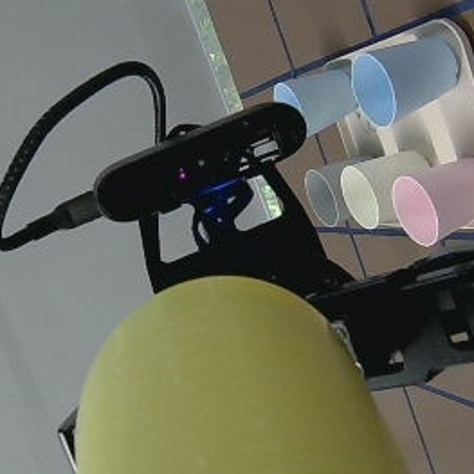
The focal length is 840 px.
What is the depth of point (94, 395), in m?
0.181
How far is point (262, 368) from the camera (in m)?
0.156
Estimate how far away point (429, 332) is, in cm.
28.5
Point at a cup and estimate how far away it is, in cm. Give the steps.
Location: (442, 197)
Endpoints: (428, 169), (462, 225)
Apparent size = √((462 − 428)² + (225 − 169)²) = 66 px
Actual size ≈ 6.4 cm
Distance from the camera = focal length × actual size / apparent size = 840 × 6.4 / 66 = 81.5 cm
